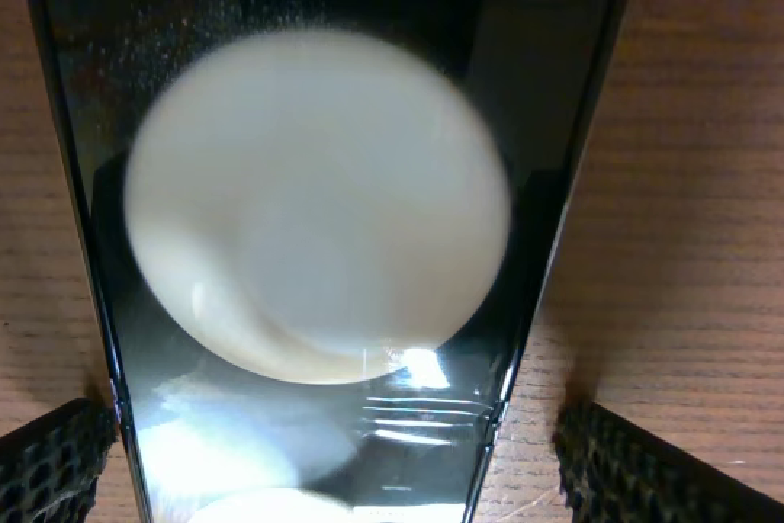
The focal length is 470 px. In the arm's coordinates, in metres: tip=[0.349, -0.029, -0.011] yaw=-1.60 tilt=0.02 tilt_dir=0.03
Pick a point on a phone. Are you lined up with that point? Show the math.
Phone: at (370, 443)
Where the gripper would land: (332, 429)
Offset right in the image ≈ 0.007 m
Offset up in the image ≈ 0.002 m
Image right, in the arm's axes = (cos(yaw), sin(yaw)) = (cos(-1.60), sin(-1.60)) = (-0.029, -1.000)
Image up, in the arm's axes = (-sin(yaw), cos(yaw)) = (1.000, -0.029)
Move = offset right × image right + offset up × image up = 0.007 × (-0.029, -1.000) + 0.002 × (1.000, -0.029) = (0.002, -0.007) m
Target = tip + move = (0.349, -0.029) + (0.002, -0.007) = (0.351, -0.036) m
Distance to move = √(0.002² + (-0.007)²) = 0.007 m
Lined up (within 0.02 m)? 0.007 < 0.02, so yes
